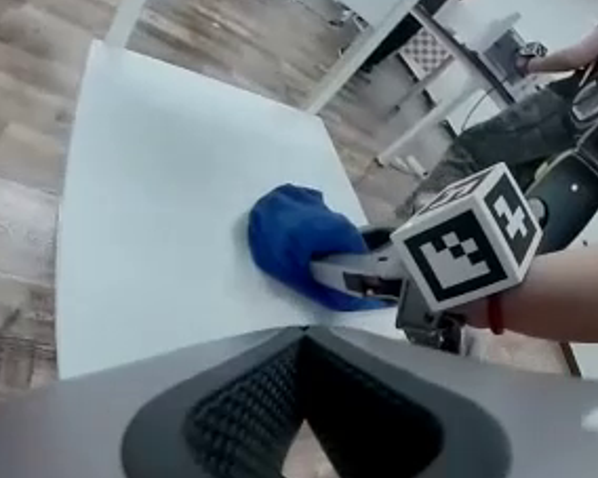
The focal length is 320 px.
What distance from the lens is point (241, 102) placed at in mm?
420

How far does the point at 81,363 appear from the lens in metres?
0.183

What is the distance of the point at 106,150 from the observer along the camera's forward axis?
252mm

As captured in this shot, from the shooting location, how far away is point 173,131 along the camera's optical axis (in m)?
0.317

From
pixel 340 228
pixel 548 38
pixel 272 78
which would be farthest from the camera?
pixel 548 38

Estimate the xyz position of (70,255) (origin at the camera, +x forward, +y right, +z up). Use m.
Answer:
(0.202, -0.162, -0.018)

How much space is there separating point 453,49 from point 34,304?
6.338ft

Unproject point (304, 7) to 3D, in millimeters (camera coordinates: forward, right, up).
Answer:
(2640, 54, 2307)

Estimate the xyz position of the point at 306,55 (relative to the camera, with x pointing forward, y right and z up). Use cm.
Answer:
(191.8, 5.1, 124.0)

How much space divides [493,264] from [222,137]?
31.3 cm

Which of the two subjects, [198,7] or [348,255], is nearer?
[348,255]

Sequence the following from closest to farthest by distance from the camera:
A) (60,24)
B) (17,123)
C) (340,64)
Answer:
(340,64), (17,123), (60,24)

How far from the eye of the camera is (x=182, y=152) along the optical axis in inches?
12.35

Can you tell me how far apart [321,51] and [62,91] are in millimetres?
2010

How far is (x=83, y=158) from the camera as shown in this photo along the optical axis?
234 mm

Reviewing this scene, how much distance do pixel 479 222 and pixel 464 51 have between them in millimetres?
1634

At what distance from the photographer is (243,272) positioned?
30.4 centimetres

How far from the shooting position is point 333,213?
31.2cm

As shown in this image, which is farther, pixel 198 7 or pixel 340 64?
pixel 198 7

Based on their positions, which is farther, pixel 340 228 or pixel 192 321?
pixel 340 228

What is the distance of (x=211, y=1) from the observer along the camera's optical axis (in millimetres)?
1476

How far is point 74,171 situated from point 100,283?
0.095 meters

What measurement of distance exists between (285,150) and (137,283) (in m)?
0.281
